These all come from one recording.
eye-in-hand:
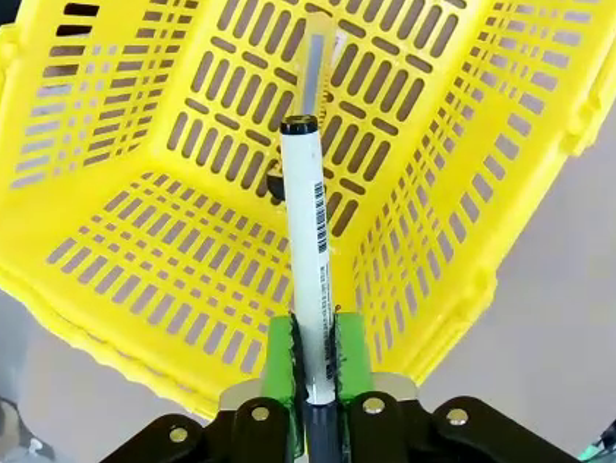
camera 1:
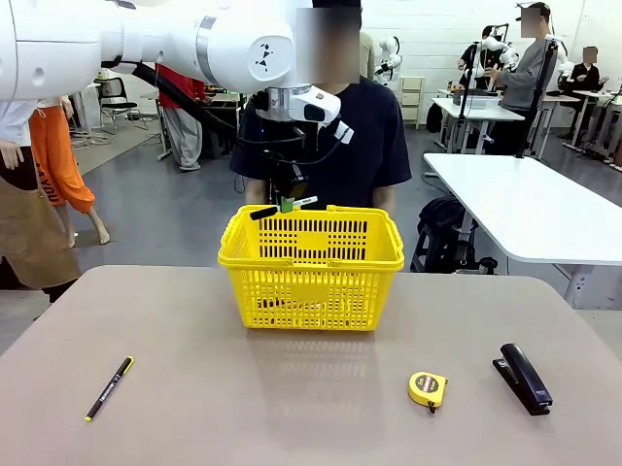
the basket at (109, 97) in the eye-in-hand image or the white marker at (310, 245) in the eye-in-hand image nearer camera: white marker
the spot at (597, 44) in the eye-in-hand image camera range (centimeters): 18.9
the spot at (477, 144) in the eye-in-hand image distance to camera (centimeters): 27.4
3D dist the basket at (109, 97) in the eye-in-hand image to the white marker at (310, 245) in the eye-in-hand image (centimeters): 24.8
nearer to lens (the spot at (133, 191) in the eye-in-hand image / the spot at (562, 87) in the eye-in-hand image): spot at (562, 87) in the eye-in-hand image
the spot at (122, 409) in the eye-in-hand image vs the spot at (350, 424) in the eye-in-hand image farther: spot at (122, 409) in the eye-in-hand image
